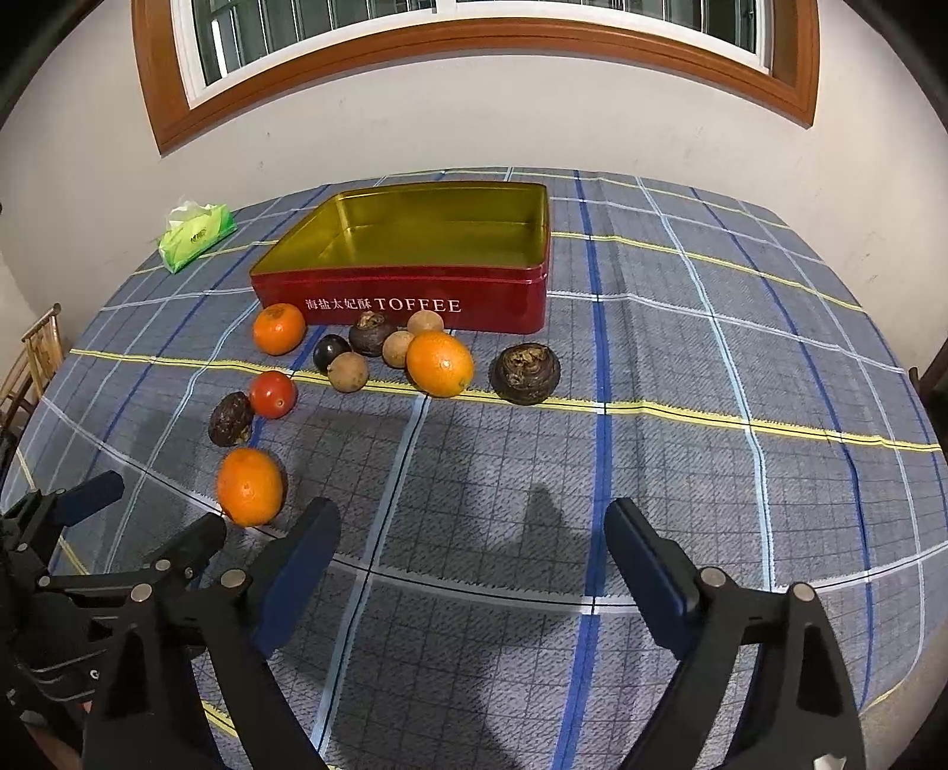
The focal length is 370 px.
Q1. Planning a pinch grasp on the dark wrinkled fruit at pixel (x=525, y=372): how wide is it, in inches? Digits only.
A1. 1.6

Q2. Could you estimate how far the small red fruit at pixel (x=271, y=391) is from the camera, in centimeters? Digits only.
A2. 20.0

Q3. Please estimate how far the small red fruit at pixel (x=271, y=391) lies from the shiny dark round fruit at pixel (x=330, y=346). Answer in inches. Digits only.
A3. 1.9

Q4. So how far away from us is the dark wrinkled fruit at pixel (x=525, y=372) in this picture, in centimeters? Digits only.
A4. 19.6

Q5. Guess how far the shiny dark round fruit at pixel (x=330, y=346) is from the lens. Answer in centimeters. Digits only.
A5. 22.0

